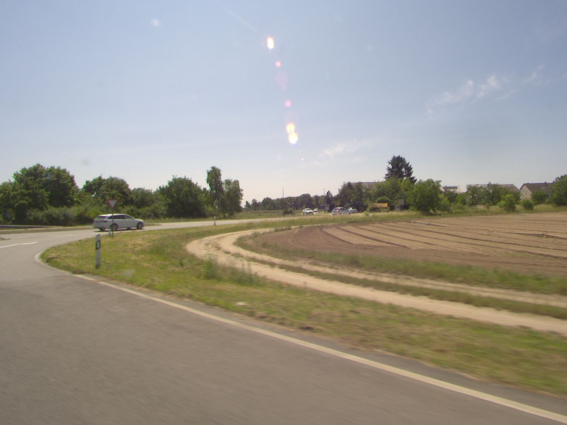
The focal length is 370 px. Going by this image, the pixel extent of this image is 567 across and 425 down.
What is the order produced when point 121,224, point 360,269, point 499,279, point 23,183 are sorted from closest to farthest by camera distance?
1. point 499,279
2. point 360,269
3. point 121,224
4. point 23,183

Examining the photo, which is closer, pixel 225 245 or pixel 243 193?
pixel 225 245

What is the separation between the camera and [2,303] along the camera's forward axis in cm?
707

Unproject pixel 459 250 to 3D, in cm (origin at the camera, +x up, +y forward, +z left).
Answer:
(-150, 1459, -717)

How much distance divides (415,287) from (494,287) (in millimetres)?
2034

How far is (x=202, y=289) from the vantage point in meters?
8.20

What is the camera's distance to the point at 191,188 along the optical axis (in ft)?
262

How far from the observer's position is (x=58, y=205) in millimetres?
71843

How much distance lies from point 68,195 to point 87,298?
77160 mm

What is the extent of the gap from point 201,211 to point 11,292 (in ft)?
242

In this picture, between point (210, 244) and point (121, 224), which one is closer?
point (210, 244)

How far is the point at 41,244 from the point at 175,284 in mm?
16220

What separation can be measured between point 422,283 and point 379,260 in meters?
3.59

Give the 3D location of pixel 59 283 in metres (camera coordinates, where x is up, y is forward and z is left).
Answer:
(-1.58, 8.99, 5.11)

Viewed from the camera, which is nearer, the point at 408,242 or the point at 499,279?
the point at 499,279

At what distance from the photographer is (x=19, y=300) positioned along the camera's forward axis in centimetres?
732

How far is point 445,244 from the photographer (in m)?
17.7

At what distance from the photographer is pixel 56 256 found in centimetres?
1375

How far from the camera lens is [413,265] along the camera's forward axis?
409 inches

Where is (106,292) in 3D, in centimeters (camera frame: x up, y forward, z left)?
(-158, 794, 361)

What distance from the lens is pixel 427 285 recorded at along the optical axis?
821cm

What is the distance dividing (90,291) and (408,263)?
8.20m

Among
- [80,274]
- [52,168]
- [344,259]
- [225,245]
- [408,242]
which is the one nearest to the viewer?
[80,274]
